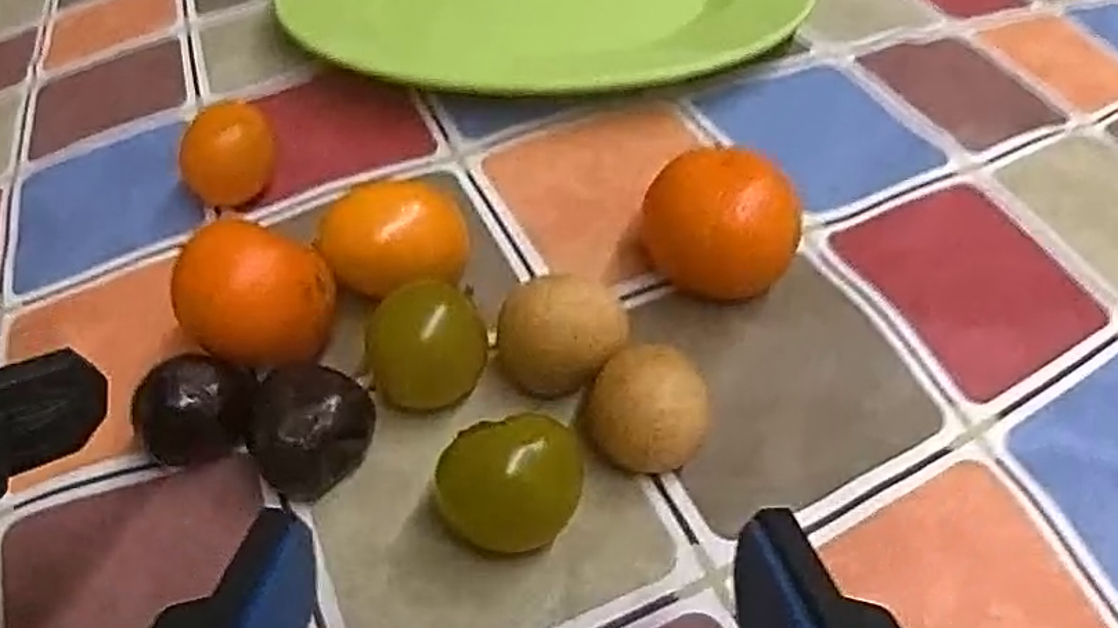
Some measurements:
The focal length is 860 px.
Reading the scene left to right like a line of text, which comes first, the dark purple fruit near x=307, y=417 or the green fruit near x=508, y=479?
the dark purple fruit
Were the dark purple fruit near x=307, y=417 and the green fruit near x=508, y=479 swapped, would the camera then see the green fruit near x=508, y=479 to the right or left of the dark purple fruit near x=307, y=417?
left
